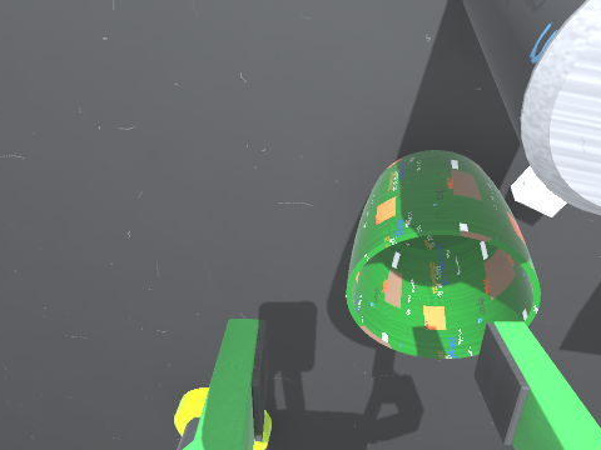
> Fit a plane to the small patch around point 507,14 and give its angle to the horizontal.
~90°
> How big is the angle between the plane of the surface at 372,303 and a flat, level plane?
~88°
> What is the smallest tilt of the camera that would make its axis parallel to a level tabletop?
~51°
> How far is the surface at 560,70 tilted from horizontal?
~45°
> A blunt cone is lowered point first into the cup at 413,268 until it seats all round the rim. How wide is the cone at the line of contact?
~7.3 centimetres
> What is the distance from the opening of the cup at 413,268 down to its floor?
~6.9 centimetres
